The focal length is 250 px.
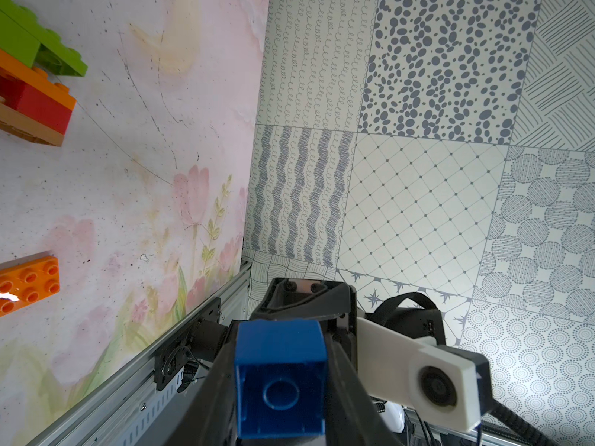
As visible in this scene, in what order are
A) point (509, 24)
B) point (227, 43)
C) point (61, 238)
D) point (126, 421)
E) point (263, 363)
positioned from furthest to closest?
point (509, 24), point (227, 43), point (126, 421), point (61, 238), point (263, 363)

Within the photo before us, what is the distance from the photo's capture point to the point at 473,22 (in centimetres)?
56.8

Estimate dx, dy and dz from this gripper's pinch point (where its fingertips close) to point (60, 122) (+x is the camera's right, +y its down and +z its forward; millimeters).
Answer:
(-174, -120, 79)

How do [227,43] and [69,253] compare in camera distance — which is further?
[227,43]

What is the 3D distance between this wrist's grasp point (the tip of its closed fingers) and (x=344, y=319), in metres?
0.117

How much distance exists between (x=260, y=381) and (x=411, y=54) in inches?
28.52

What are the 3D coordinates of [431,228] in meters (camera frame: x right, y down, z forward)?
(0.331, 0.013, 0.655)

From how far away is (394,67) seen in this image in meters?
0.615

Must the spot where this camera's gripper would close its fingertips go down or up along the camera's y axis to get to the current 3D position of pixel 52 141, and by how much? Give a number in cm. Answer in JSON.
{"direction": "up", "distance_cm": 10.6}

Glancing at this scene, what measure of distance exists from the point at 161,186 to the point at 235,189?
0.250 m

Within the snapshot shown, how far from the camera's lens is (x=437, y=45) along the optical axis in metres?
0.588

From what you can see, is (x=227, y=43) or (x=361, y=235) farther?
(x=361, y=235)

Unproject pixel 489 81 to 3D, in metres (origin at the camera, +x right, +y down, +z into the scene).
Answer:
(0.422, -0.294, 0.578)

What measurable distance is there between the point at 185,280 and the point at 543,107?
2.628 ft

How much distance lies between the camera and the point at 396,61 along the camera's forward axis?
61.3cm

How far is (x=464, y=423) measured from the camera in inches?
5.73

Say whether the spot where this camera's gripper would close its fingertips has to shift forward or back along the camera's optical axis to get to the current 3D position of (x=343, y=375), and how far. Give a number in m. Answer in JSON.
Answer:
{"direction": "back", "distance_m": 0.018}

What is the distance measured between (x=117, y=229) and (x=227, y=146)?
0.284 metres

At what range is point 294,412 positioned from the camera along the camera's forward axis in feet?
0.289

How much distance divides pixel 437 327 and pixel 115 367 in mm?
379

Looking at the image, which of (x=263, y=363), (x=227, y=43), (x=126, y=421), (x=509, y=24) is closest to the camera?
(x=263, y=363)

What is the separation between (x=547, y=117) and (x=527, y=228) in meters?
0.226

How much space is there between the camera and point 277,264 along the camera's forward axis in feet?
2.549

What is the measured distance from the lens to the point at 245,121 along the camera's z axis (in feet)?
1.879

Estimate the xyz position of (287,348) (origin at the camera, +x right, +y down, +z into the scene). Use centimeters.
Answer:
(-0.4, 4.1, 8.8)

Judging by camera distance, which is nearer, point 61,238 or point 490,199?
point 61,238

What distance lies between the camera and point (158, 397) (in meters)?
0.406
